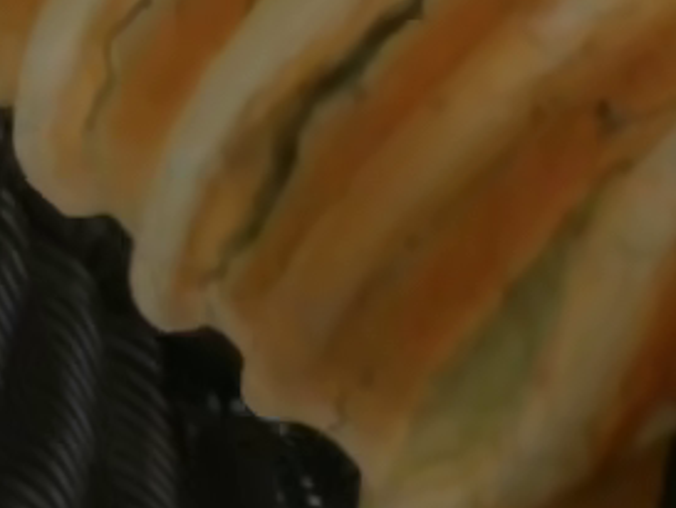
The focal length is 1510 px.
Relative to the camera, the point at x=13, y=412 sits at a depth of twenty-four centimetres.
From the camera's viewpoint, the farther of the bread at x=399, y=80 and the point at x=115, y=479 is the point at x=115, y=479.
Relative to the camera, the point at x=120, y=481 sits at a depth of twenty-five centimetres.
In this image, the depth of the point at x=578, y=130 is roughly thirteen centimetres.
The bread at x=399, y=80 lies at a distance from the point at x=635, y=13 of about two centimetres.
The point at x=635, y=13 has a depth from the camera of thirteen centimetres.
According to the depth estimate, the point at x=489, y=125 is thirteen centimetres from the camera.
